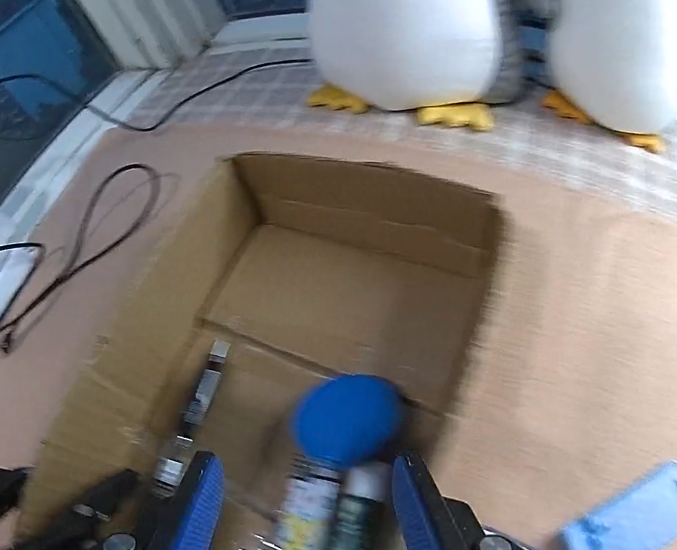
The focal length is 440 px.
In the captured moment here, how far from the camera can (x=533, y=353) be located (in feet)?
0.707

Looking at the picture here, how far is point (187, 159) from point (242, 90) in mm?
115

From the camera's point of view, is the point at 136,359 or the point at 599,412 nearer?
the point at 599,412

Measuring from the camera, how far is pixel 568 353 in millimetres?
211

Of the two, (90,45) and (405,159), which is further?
(90,45)

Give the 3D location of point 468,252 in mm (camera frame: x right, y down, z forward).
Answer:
(71, -14, 231)

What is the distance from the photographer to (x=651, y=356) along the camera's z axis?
0.198m

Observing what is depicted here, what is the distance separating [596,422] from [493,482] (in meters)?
0.064

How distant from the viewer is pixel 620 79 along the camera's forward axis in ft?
0.812

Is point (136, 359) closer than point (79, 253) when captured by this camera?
Yes

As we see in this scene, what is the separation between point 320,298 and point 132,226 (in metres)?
0.193

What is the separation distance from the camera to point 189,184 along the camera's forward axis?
35.4cm

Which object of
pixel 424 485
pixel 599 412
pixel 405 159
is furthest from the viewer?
pixel 405 159

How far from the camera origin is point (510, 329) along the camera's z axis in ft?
0.740

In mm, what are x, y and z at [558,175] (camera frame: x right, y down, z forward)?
(158, -77, 282)

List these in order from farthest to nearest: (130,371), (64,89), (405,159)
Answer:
(64,89), (405,159), (130,371)

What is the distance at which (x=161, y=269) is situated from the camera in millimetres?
229

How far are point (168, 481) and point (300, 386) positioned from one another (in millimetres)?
92

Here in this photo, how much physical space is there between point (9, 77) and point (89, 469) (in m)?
0.464

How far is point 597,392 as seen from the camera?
196 millimetres

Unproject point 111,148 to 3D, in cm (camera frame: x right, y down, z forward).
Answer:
(-25.1, -15.4, 43.4)

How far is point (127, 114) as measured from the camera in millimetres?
479

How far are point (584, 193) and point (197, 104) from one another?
0.388m
